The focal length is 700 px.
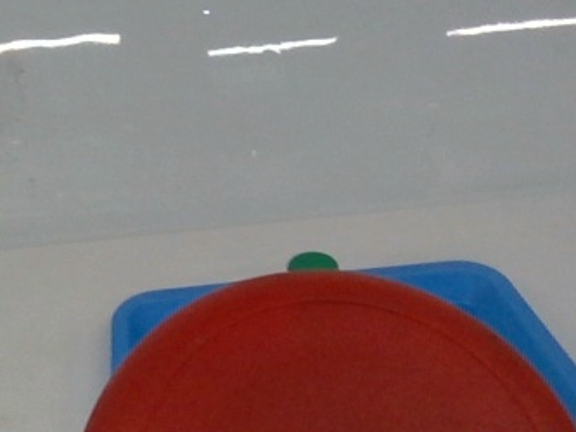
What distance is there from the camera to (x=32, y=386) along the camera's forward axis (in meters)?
0.512

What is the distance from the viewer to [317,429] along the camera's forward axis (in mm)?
71

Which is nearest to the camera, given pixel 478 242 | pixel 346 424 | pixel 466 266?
pixel 346 424

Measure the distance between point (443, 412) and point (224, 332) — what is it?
0.024 metres

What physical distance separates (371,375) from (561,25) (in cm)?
77.9

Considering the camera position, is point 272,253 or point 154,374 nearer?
point 154,374

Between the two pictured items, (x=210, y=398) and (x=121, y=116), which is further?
(x=121, y=116)

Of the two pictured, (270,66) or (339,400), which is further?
(270,66)

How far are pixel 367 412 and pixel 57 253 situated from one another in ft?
2.142

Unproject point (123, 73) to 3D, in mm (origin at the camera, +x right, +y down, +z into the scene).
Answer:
(-161, -139, 694)

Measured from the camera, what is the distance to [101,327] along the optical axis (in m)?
0.576

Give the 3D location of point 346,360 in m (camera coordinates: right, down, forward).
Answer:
(0.006, 0.015, 0.074)

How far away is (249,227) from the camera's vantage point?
0.732 m

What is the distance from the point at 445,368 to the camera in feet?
0.241

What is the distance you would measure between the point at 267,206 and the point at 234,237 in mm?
63

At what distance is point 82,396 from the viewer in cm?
50.3

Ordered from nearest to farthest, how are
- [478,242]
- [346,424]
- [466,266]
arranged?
[346,424], [466,266], [478,242]

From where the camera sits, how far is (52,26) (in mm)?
673

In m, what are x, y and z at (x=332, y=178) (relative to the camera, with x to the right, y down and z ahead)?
(0.046, -0.037, 0.759)

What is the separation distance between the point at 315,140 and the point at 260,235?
11.8cm

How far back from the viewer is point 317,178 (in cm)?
75.5

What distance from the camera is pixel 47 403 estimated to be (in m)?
0.498
